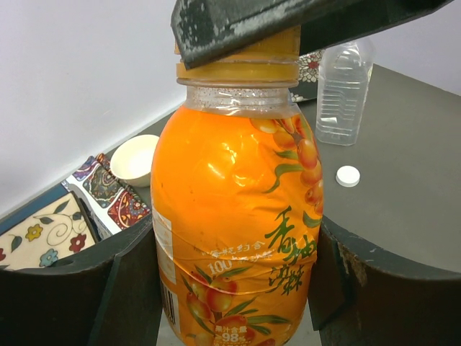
Comparing how far the cap at <348, 174> and the bottle at <346, 64> are from the camera, the nearer is the bottle.
The width across the cap at <348, 174> works out to 4.1 centimetres.
Between the cap at <348, 174> and the bottle at <346, 64>, the distance is 18.9 centimetres.
